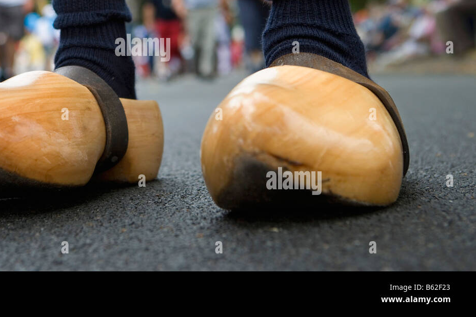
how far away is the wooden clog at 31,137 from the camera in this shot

112.8 cm

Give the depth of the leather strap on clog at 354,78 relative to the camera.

112.9 cm

